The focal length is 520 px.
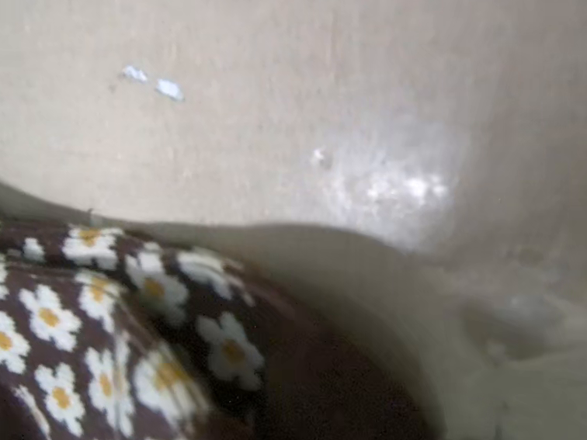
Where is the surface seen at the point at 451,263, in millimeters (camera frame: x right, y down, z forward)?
(27, 6, 86)

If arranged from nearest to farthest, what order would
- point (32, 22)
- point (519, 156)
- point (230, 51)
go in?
point (519, 156), point (230, 51), point (32, 22)

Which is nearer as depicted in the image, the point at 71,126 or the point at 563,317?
the point at 563,317

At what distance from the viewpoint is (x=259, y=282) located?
10.9 cm

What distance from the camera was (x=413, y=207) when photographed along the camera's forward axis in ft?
0.281

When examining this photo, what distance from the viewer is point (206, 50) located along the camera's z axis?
0.098 metres

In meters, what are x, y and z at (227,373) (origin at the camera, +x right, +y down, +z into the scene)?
(-0.014, 0.030, 0.117)

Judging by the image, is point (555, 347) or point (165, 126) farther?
point (165, 126)

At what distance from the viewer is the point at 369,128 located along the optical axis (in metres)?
0.085

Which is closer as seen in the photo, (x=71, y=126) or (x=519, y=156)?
(x=519, y=156)

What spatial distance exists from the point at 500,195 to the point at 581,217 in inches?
0.45

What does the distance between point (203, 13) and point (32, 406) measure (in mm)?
126

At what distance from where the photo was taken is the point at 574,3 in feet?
0.201

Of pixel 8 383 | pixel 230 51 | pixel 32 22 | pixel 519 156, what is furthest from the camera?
pixel 8 383

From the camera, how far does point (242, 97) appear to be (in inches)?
3.83

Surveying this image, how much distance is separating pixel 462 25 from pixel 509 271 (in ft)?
0.118

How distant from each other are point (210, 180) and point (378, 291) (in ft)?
0.134

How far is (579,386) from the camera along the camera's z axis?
8.2 centimetres

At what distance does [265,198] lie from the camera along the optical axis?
0.342 ft

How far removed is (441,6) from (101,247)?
9.6 centimetres

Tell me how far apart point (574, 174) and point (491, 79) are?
0.055 feet

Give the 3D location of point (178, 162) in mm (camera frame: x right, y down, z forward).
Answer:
(-24, -12, 115)

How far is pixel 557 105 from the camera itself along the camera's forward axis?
2.64 inches
